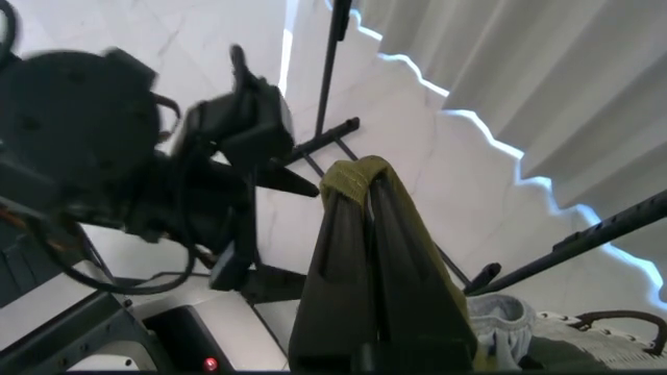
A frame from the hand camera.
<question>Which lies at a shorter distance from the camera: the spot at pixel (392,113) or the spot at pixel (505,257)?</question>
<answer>the spot at pixel (505,257)</answer>
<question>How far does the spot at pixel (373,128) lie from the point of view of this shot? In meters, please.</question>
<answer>1.36 meters</answer>
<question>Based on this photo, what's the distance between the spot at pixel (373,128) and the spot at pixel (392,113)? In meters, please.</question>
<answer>0.13 meters</answer>
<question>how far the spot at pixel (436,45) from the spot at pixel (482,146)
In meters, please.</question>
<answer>0.46 meters</answer>
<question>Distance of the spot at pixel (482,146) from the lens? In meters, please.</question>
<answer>1.39 meters</answer>
